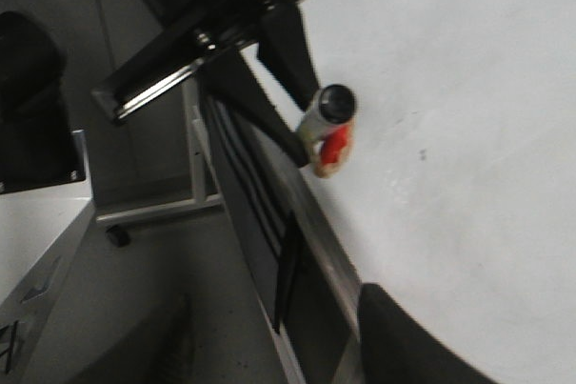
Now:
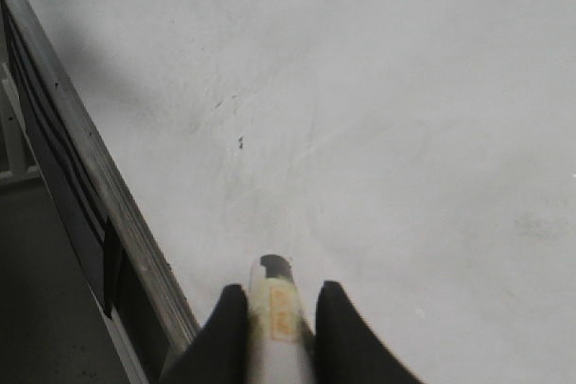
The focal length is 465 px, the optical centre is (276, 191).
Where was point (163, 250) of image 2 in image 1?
[347, 252]
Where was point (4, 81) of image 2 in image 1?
[195, 121]
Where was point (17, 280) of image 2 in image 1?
[194, 296]
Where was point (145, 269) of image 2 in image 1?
[331, 269]
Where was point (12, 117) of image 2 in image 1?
[199, 152]
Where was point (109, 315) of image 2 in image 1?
[277, 331]
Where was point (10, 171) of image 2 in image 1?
[194, 199]
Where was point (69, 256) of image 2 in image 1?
[236, 278]
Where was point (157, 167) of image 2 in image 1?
[341, 179]
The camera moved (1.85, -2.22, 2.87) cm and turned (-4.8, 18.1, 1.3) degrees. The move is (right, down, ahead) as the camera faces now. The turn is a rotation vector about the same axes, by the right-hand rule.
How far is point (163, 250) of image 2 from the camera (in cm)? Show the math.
Same point in image 1: (347, 252)
Lens distortion: small
Corrected for the turn = (347, 252) rotated by (4.8, -18.1, -1.3) degrees = (200, 213)
Parallax in x = 200 - 163 = 37 px
Pixels from centre = 200 - 276 = -76 px
Depth = (focal length * move right - pixels from centre * move ahead) / parallax = (465 * 1.85 - (-76) * 2.87) / 37 = (860.25 - (-218.12)) / 37 = 1078.37 / 37 = 29.1 cm
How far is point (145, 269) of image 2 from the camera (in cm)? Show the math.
Same point in image 1: (331, 269)
Lens distortion: small
Corrected for the turn = (331, 269) rotated by (4.8, -18.1, -1.3) degrees = (184, 230)
Parallax in x = 184 - 145 = 39 px
Pixels from centre = 184 - 276 = -92 px
Depth = (focal length * move right - pixels from centre * move ahead) / parallax = (465 * 1.85 - (-92) * 2.87) / 39 = (860.25 - (-264.04)) / 39 = 1124.29 / 39 = 28.8 cm
